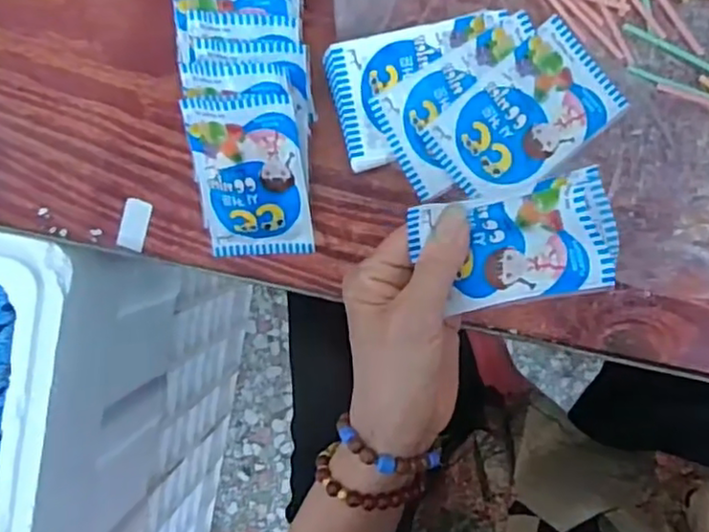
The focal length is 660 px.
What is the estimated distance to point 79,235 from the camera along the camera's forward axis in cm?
44.3

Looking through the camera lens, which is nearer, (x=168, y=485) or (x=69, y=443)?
(x=69, y=443)

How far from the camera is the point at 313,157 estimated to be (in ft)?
1.377

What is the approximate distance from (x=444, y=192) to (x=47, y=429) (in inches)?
11.83

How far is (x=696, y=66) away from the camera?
1.288 ft

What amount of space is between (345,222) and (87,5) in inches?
8.49

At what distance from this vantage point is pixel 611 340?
413 millimetres

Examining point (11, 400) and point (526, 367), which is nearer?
point (11, 400)

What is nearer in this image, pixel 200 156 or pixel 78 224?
pixel 200 156

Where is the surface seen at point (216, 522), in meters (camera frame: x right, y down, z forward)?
(-0.229, 0.428, 1.110)

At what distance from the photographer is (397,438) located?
0.332 m

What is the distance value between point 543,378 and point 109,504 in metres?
0.700

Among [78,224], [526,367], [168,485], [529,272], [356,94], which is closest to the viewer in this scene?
[529,272]

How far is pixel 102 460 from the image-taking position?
0.543 m

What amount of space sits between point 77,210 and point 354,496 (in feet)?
0.851

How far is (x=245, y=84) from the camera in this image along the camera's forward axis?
38.0 cm

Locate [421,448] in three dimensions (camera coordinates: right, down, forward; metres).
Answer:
(0.035, 0.095, 0.346)

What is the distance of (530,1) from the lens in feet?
1.300

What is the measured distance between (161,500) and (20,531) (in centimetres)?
39.5

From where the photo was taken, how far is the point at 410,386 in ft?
1.052

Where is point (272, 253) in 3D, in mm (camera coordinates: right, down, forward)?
(-54, -8, 436)

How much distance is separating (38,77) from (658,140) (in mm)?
391

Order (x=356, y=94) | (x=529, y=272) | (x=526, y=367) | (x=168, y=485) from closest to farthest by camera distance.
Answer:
1. (x=529, y=272)
2. (x=356, y=94)
3. (x=168, y=485)
4. (x=526, y=367)
